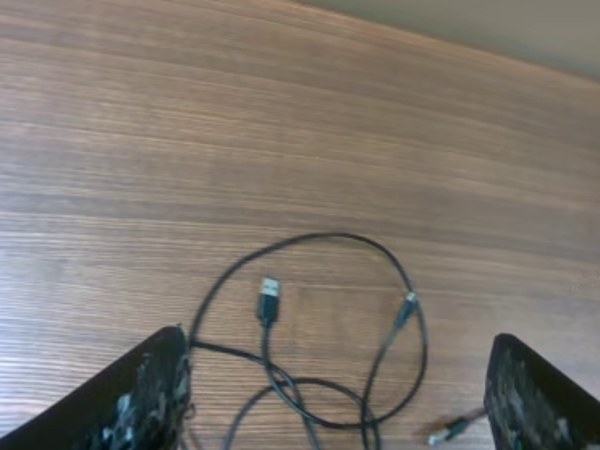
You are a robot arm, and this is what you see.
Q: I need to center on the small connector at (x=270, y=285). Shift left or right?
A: Left.
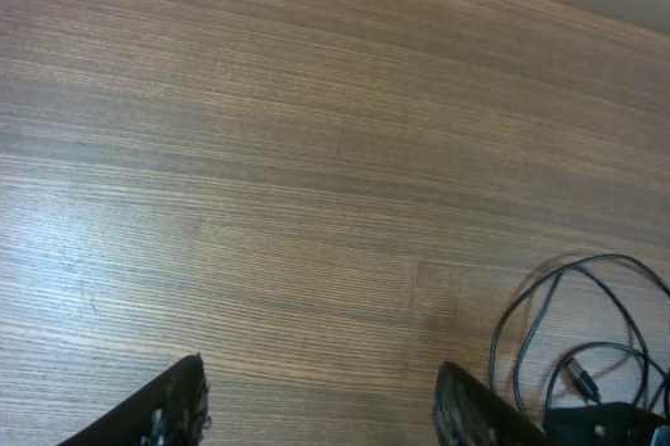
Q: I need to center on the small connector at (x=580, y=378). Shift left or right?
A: Right.
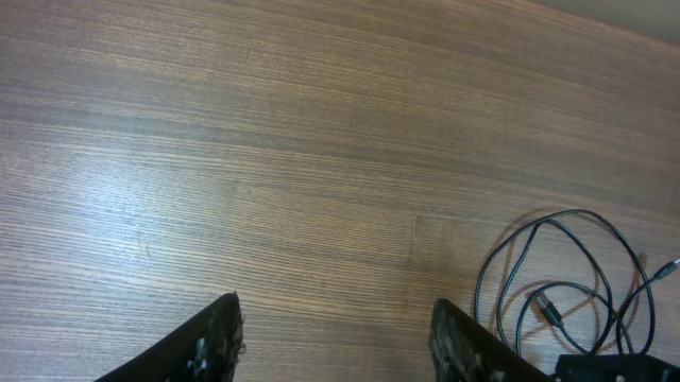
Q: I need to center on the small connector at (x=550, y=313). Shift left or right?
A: Right.
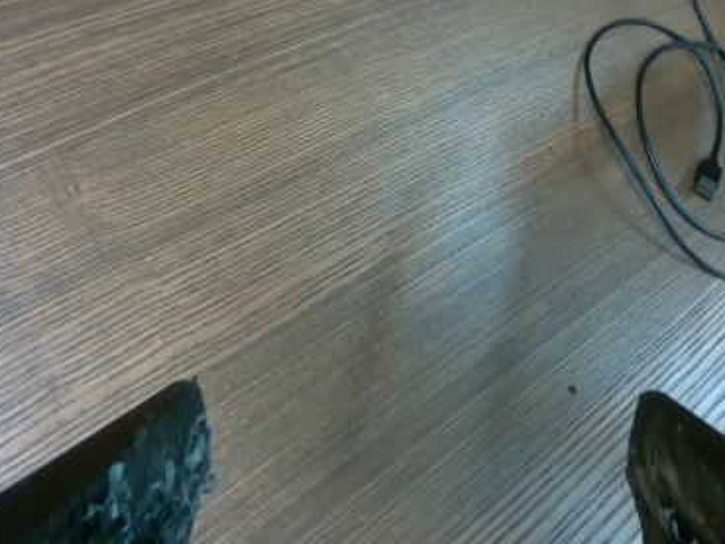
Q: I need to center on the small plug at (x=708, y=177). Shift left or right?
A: Right.
